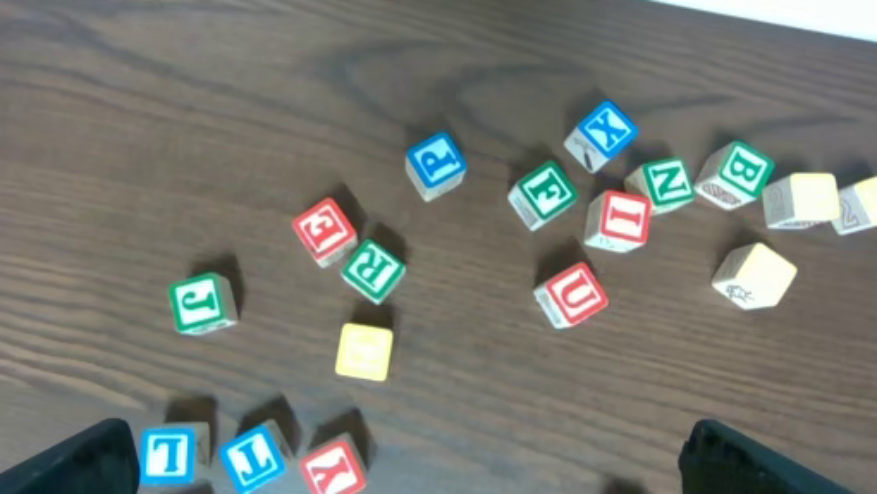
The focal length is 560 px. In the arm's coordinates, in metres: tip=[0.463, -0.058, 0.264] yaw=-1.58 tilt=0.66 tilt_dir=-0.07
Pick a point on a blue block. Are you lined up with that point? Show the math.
Blue block: at (169, 444)
Spot straight below the gripper: (381, 395)
Gap right in the image ≈ -0.122 m
Gap up in the image ≈ -0.028 m
Image right, in the arm's axes = (cos(yaw), sin(yaw)) = (cos(-1.58), sin(-1.58)) = (-0.009, -1.000)
Image up, in the arm's axes = (-sin(yaw), cos(yaw)) = (1.000, -0.009)
Move = gap right · image right + gap up · image up = -0.122 · (-0.009, -1.000) + (-0.028) · (1.000, -0.009) = (-0.027, 0.122) m
New position = tip + move = (0.463, -0.058) + (-0.027, 0.122) = (0.436, 0.064) m
Length of the move = √((-0.027)² + 0.122²) = 0.125 m
Lined up (within 0.02 m)? 0.125 ≥ 0.02, so no
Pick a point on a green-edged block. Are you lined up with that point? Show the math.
Green-edged block: at (372, 272)
Spot straight below the gripper: (381, 395)
Gap right in the image ≈ -0.007 m
Gap up in the image ≈ 0.073 m
Image right, in the arm's axes = (cos(yaw), sin(yaw)) = (cos(-1.58), sin(-1.58)) = (-0.009, -1.000)
Image up, in the arm's axes = (-sin(yaw), cos(yaw)) = (1.000, -0.009)
Move = gap right · image right + gap up · image up = -0.007 · (-0.009, -1.000) + 0.073 · (1.000, -0.009) = (0.073, 0.006) m
New position = tip + move = (0.463, -0.058) + (0.073, 0.006) = (0.536, -0.052) m
Length of the move = √(0.073² + 0.006²) = 0.073 m
Lined up (within 0.02 m)? 0.073 ≥ 0.02, so no
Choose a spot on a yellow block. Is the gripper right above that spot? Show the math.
Yellow block: at (363, 353)
Spot straight below the gripper: (381, 395)
Gap right in the image ≈ -0.011 m
Gap up in the image ≈ 0.025 m
Image right, in the arm's axes = (cos(yaw), sin(yaw)) = (cos(-1.58), sin(-1.58)) = (-0.009, -1.000)
Image up, in the arm's axes = (-sin(yaw), cos(yaw)) = (1.000, -0.009)
Move = gap right · image right + gap up · image up = -0.011 · (-0.009, -1.000) + 0.025 · (1.000, -0.009) = (0.025, 0.011) m
New position = tip + move = (0.463, -0.058) + (0.025, 0.011) = (0.488, -0.047) m
Length of the move = √(0.025² + 0.011²) = 0.027 m
Lined up (within 0.02 m)? 0.027 ≥ 0.02, so no
